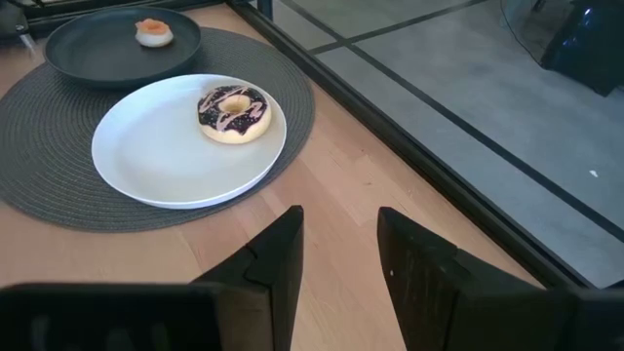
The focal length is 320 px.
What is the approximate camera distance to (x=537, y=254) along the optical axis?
283mm

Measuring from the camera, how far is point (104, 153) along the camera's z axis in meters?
0.313

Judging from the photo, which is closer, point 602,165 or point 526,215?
point 526,215

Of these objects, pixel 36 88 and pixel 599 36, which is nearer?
pixel 36 88

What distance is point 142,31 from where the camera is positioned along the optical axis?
1.465 feet

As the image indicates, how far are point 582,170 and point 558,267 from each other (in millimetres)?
1837

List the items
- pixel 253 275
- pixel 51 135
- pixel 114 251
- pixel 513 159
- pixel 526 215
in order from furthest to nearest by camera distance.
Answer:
pixel 513 159 > pixel 526 215 > pixel 51 135 > pixel 114 251 > pixel 253 275

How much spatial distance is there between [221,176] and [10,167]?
0.210 m

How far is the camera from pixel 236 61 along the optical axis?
0.460m

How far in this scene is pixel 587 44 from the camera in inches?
82.60

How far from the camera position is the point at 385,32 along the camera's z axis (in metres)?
2.493

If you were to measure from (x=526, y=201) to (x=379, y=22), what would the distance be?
1819mm

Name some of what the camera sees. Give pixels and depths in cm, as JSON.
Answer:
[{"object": "black plate", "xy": [123, 49], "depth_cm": 44.8}, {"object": "small orange donut", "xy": [152, 31], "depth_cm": 44.8}, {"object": "chocolate-iced donut", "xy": [234, 111], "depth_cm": 35.2}]

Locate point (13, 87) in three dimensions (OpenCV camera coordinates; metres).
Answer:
(-0.371, -0.108, 0.387)

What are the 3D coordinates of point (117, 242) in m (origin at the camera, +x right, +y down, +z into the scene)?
(-0.172, 0.058, 0.274)

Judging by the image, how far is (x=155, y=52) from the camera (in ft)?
1.478

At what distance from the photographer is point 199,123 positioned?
0.342 m

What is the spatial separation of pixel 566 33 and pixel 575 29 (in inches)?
2.60
